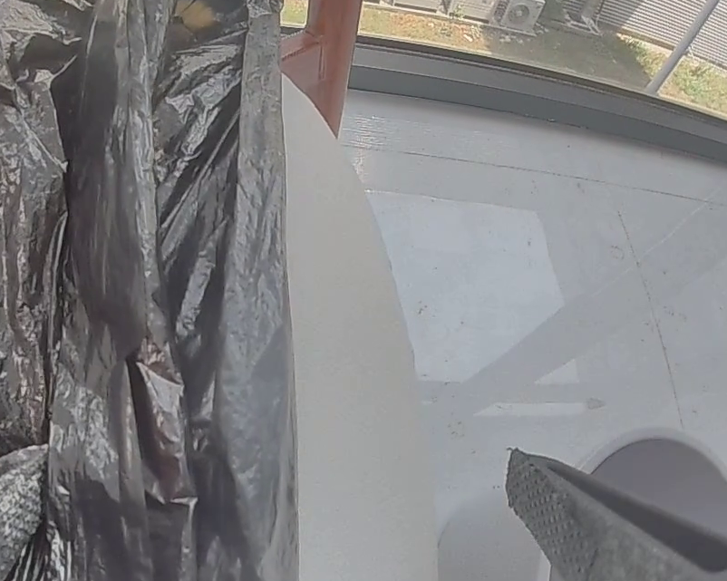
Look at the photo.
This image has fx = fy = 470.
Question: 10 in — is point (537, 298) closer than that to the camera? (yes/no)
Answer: no

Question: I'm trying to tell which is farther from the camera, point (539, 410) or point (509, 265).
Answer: point (509, 265)

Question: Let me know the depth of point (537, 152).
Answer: 33.8 in

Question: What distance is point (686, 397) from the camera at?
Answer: 27.4 in

